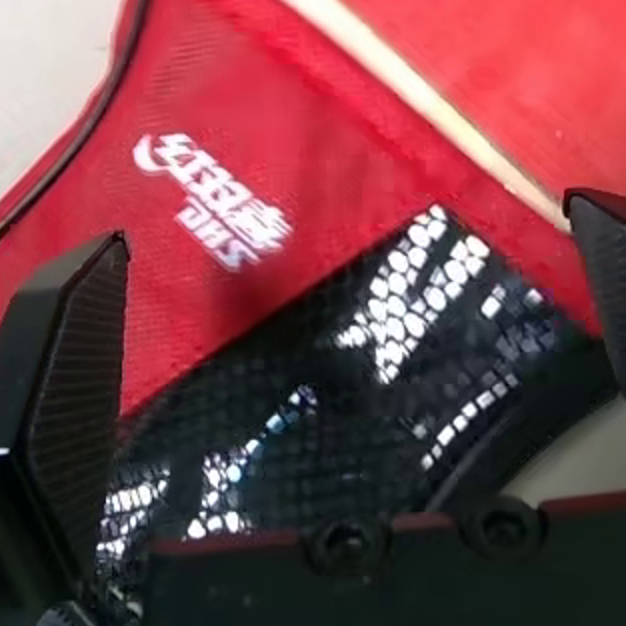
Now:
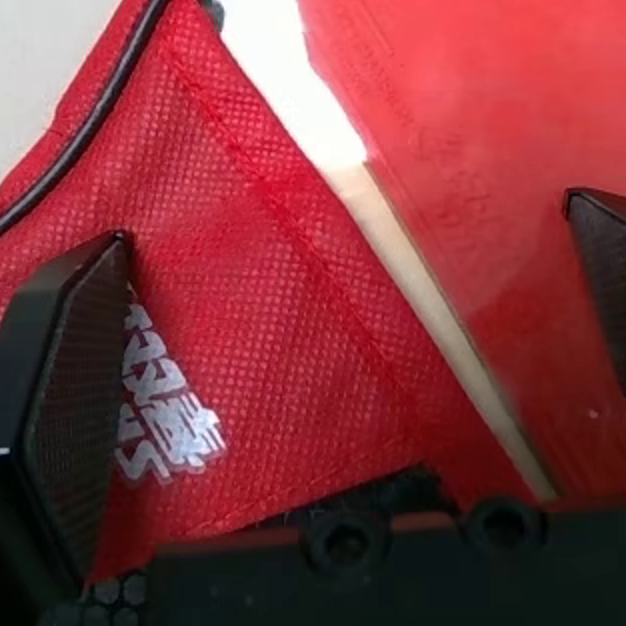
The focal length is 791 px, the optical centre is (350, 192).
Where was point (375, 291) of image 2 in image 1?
[451, 159]
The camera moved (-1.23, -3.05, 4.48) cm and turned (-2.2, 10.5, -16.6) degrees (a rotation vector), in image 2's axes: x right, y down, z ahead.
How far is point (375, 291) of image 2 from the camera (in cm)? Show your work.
Same point in image 1: (451, 159)
Lens distortion: small
With the camera's turn undone = (451, 159) rotated by (2.2, -10.5, 16.6) degrees = (317, 138)
Shift in y = 138 - 291 = -153 px
Pixels from centre = 138 - 192 = -54 px
Depth = (focal length · move down - pixels from centre · move ahead) / shift = (791 · (-3.05) - (-54) · 4.48) / (-153) = (-2412.55 - (-241.92)) / (-153) = -2170.63 / (-153) = 14.2 cm
